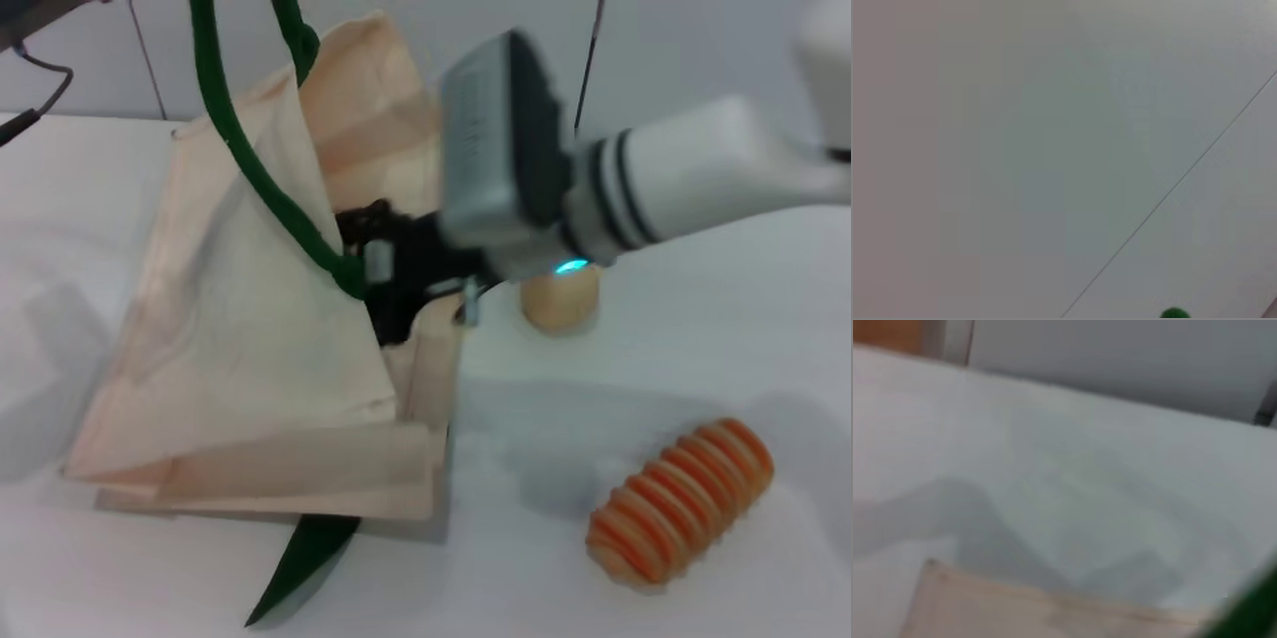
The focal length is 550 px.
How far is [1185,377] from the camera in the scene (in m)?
0.715

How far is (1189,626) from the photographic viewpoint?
386 millimetres

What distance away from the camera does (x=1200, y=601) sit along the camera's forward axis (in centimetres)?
40.1

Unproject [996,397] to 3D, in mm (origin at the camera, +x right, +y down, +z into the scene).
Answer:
(-70, -84, 574)

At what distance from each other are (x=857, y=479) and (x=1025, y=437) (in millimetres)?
164

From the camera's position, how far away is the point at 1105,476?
507 mm

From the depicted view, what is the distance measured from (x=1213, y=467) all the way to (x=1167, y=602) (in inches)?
8.36

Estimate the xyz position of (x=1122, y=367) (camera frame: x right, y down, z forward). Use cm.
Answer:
(7.2, -14.0, 70.6)

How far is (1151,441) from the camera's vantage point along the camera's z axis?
0.581 metres

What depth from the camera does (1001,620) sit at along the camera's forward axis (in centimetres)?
35.4

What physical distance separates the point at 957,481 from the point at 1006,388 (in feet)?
0.604

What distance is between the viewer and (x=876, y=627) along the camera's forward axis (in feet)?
1.041

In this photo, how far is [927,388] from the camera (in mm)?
556

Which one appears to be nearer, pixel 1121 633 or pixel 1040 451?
pixel 1121 633

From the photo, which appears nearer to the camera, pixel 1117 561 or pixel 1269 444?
pixel 1117 561

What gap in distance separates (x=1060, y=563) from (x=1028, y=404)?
0.754 ft

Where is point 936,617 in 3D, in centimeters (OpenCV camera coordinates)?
(-8.0, 8.6, 34.3)

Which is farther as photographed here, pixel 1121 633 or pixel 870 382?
pixel 870 382

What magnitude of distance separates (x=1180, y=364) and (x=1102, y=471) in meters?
0.260

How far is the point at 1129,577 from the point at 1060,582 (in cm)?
5.4

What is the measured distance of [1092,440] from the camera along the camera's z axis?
553 millimetres
